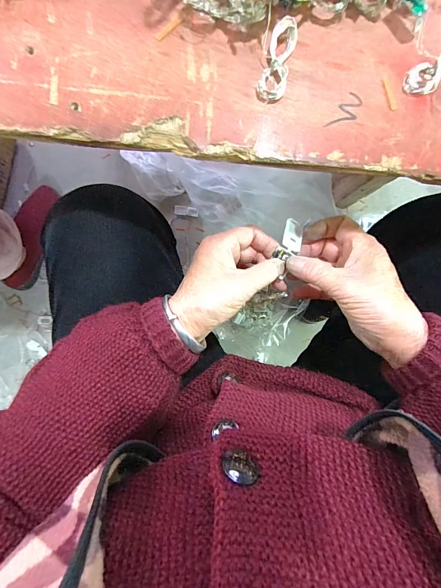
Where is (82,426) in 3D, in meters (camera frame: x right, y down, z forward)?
(-0.098, 0.094, 0.222)

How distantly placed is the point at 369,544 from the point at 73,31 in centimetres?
33.4

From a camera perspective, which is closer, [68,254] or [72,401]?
[72,401]

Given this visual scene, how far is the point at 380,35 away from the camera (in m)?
0.210

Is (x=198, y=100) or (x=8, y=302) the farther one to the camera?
(x=8, y=302)

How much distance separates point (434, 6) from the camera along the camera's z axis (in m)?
0.211

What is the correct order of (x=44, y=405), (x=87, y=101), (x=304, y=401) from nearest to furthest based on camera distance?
(x=87, y=101), (x=44, y=405), (x=304, y=401)

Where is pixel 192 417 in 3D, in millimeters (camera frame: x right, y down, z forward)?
(-25, 111, 280)

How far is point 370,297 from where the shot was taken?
250 millimetres

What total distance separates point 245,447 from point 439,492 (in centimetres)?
9.5

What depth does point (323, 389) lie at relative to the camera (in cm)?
28.2

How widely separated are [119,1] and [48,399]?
277 millimetres

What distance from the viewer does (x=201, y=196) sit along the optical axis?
67.4cm

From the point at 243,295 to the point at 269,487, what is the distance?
13.4cm

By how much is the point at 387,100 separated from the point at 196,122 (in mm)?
131

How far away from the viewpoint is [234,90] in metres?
0.207

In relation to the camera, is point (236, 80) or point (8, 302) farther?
point (8, 302)

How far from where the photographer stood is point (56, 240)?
278 mm

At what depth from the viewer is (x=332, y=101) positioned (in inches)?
8.25

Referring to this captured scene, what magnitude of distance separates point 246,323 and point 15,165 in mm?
649

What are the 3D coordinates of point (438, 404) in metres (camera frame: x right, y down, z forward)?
(0.164, 0.083, 0.234)

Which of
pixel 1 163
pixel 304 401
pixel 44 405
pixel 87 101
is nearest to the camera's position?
pixel 87 101

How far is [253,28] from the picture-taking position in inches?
8.10
